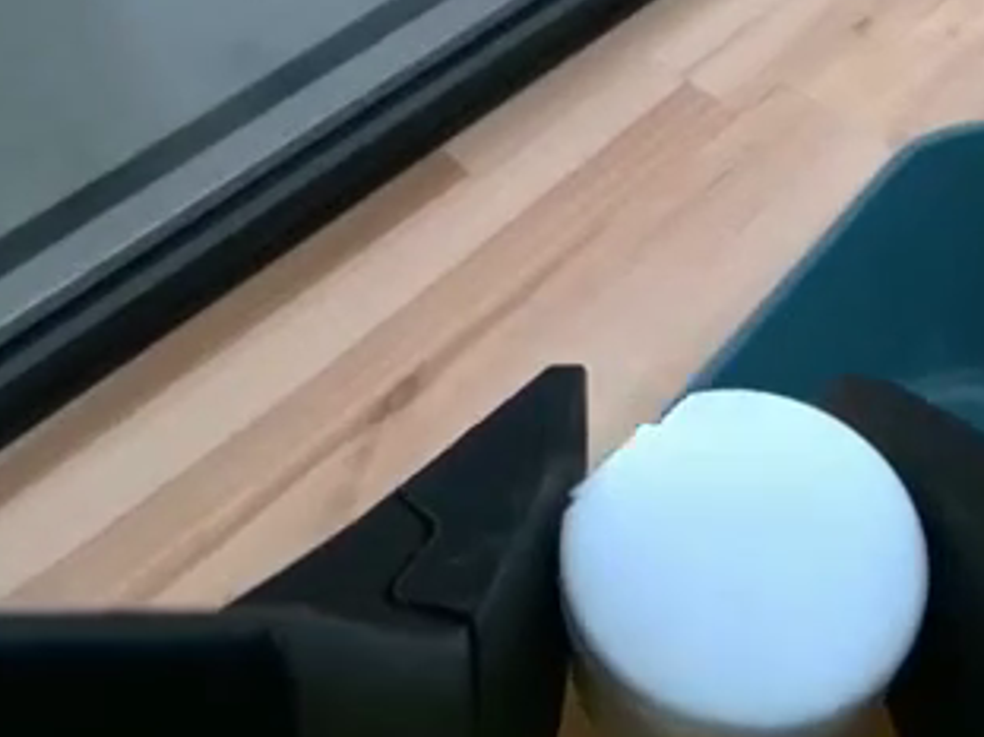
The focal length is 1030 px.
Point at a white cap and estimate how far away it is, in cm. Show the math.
Position in the image: (741, 529)
Endpoints: (561, 561), (925, 561)
Apparent size = 925 - 561 = 364 px
Actual size ≈ 2.6 cm
Distance = focal length · actual size / apparent size = 1030 · 2.6 / 364 = 7.4 cm
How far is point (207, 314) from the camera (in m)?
0.294
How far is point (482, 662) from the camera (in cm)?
6.1
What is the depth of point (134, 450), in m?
0.269
